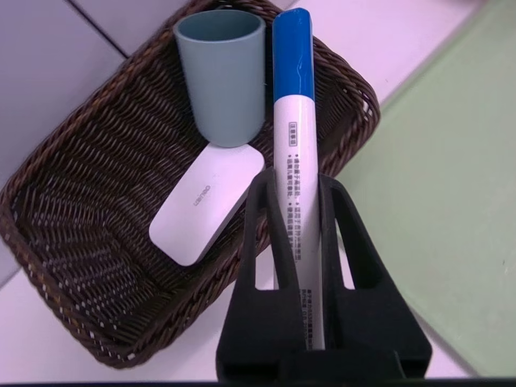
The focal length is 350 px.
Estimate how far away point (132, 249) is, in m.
0.371
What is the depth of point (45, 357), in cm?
38.1
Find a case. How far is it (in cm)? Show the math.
Position in the image: (205, 205)
Opposite edges: (165, 253), (245, 144)
Size in pixels = sqrt((245 - 165)**2 + (253 - 144)**2) = 135 px
Physical size ~ 13.0 cm
Depth = focal length * physical size / size in pixels = 350 * 13.0 / 135 = 33.7 cm
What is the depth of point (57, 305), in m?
0.274
